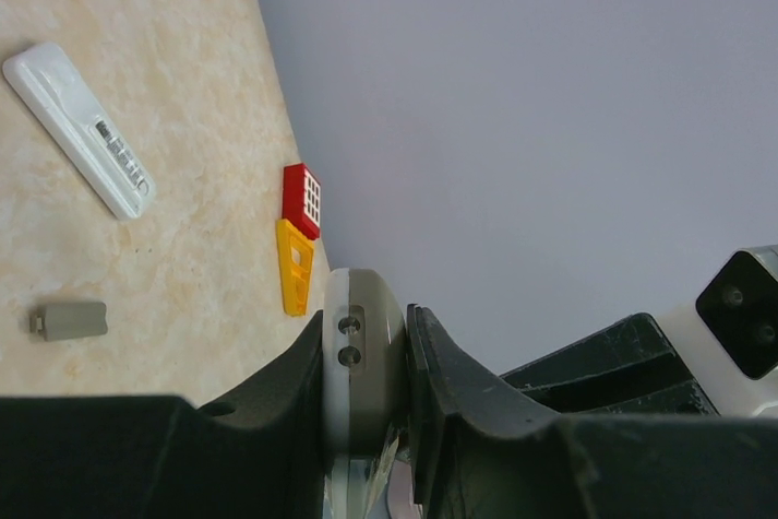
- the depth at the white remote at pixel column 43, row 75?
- 31.0 cm
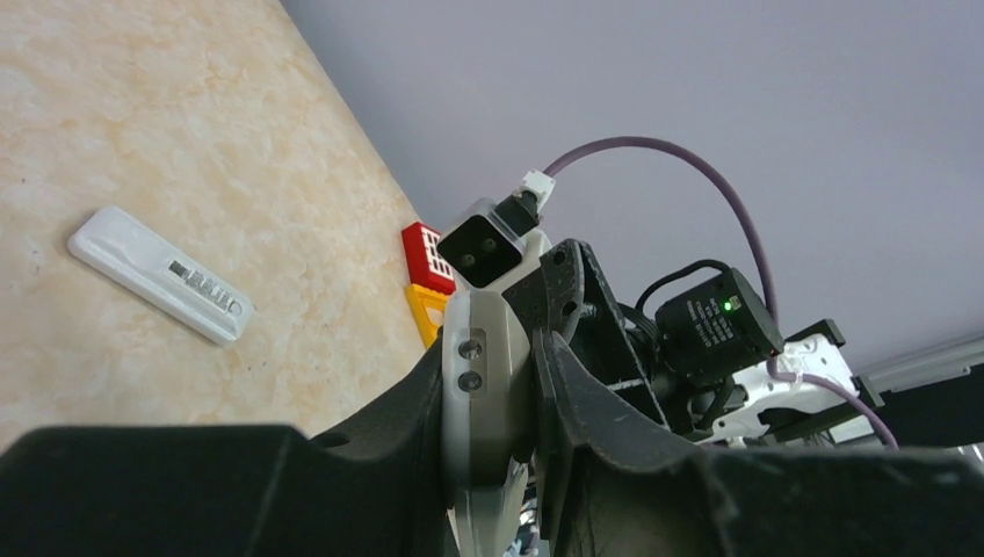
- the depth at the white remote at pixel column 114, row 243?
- 35.4 cm
